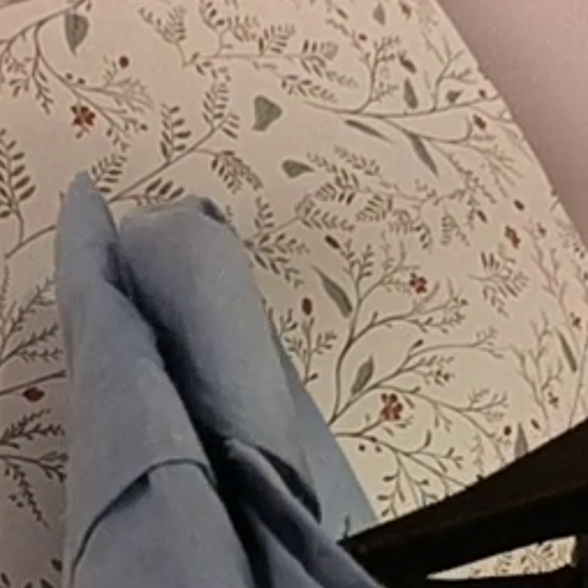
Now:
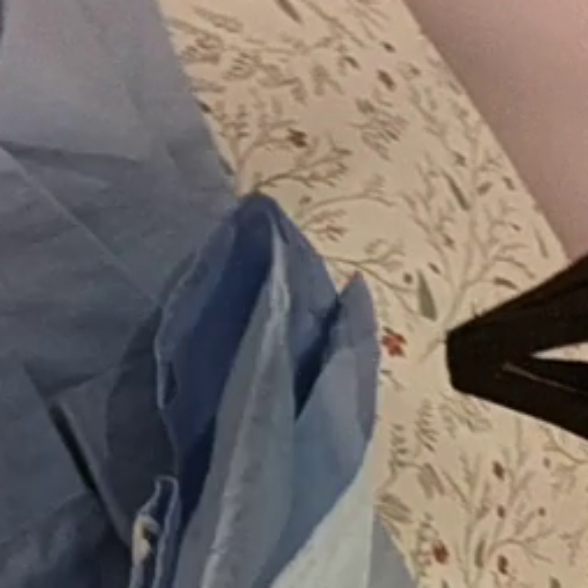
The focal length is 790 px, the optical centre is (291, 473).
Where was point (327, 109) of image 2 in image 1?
[451, 259]
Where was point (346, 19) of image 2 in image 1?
[480, 174]
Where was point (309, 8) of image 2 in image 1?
[446, 159]
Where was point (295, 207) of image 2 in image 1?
[406, 349]
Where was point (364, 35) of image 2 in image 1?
[496, 191]
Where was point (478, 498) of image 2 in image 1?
out of view
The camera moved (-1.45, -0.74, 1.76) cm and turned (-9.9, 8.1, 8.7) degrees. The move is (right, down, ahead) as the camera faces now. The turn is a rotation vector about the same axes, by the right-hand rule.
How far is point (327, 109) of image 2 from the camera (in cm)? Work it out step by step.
Same point in image 1: (451, 259)
Lens distortion: too large to triangulate
Depth ≈ 43.7 cm
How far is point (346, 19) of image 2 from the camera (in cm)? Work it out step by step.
Same point in image 1: (480, 174)
Lens distortion: too large to triangulate
Depth ≈ 47.9 cm
